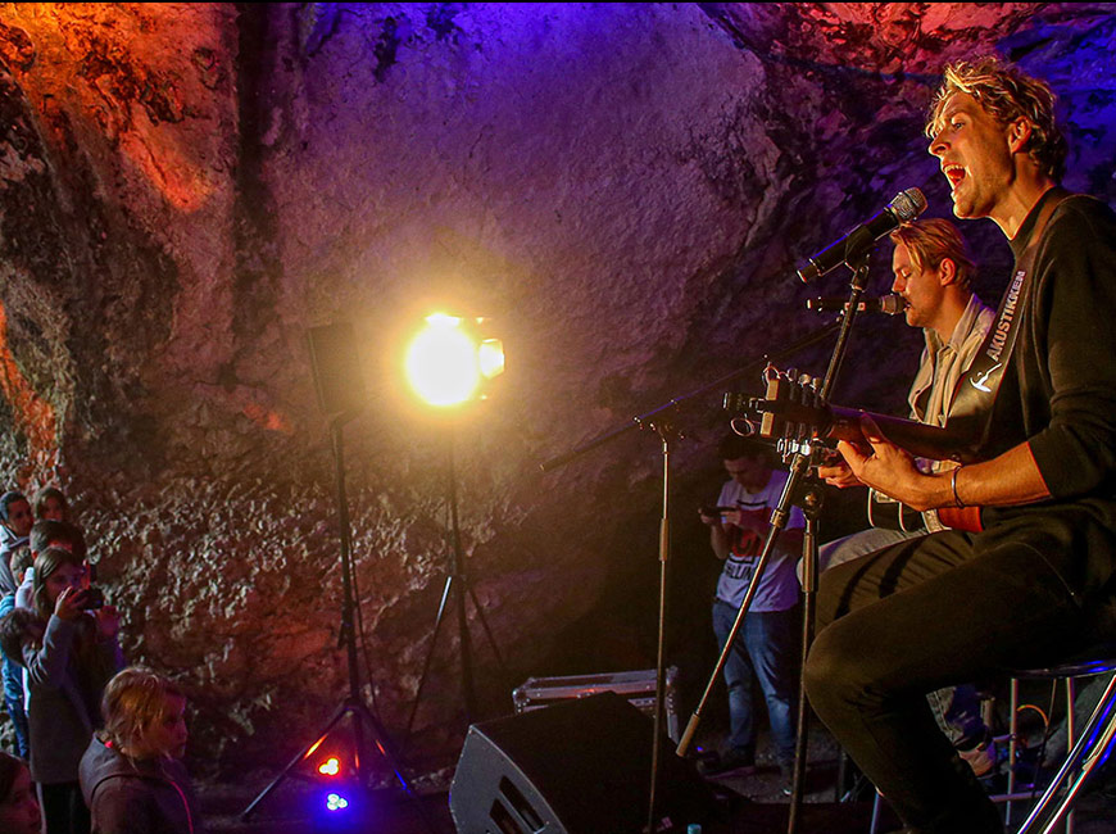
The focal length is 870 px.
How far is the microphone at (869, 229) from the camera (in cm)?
246.5
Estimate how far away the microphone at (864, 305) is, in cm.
269.7
